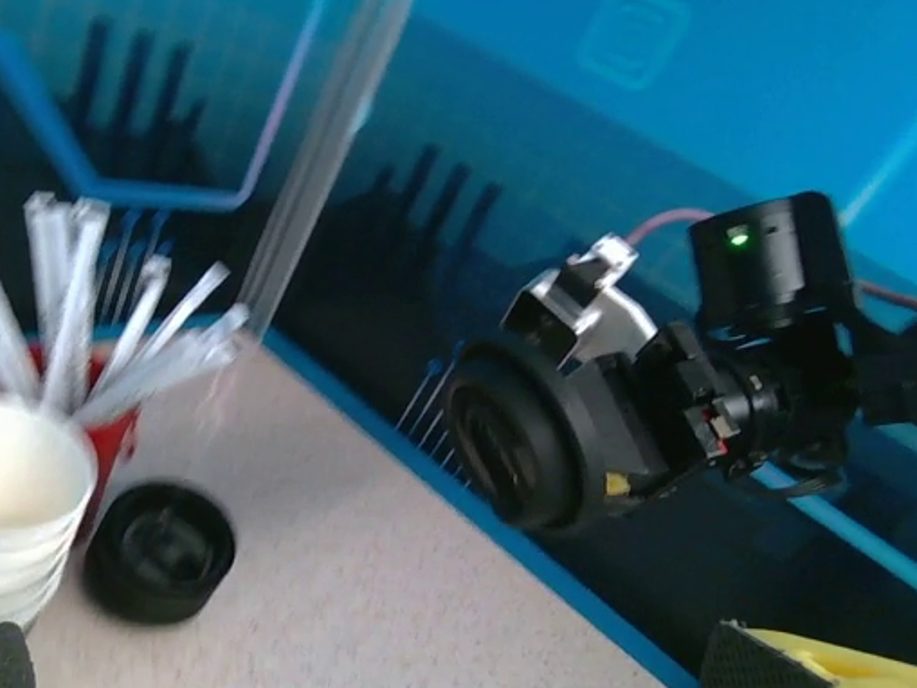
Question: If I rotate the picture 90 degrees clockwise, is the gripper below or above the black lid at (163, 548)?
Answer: Below

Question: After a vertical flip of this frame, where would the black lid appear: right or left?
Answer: Left

